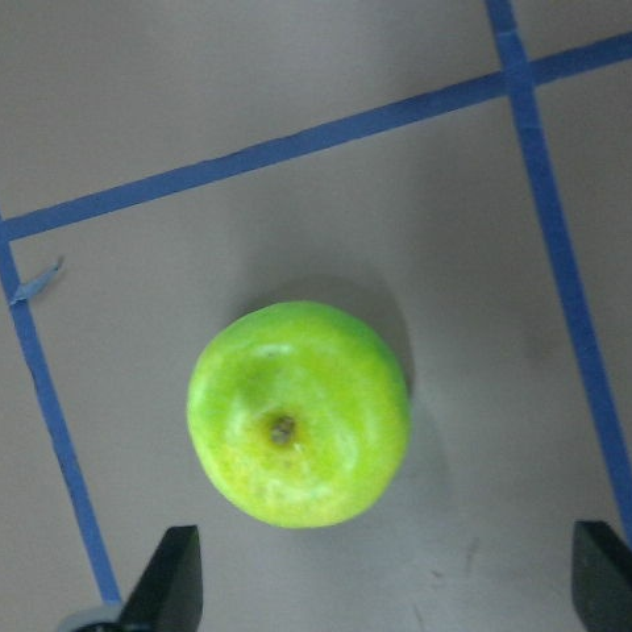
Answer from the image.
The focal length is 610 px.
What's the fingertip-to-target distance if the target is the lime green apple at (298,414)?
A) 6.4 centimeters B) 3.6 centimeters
A
